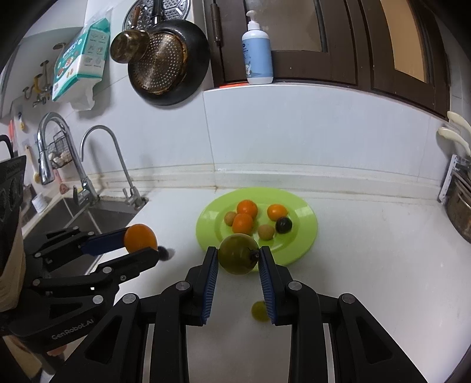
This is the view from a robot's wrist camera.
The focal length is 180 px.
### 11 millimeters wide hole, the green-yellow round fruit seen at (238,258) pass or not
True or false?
False.

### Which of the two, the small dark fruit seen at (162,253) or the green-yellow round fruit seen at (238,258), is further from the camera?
small dark fruit

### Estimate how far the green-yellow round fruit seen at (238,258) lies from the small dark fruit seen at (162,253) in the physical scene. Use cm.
22.2

